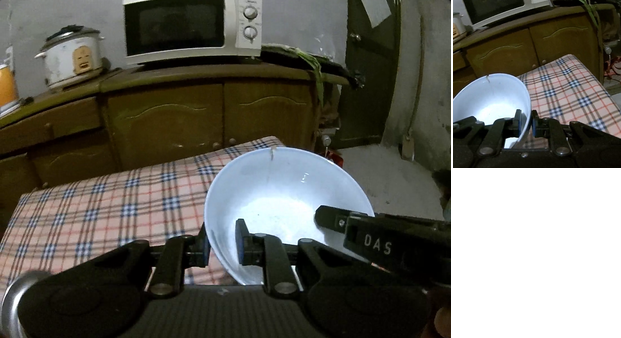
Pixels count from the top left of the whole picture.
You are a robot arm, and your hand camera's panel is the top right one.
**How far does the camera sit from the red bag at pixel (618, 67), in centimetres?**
About 92.9 centimetres.

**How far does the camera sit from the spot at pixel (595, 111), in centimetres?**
About 35.5 centimetres.

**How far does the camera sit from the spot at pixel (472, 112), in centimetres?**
About 17.0 centimetres.

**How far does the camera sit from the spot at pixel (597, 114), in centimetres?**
About 34.6 centimetres.

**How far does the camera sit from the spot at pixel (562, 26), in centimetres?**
About 61.9 centimetres.

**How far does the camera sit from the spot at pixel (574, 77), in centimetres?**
About 50.8 centimetres.

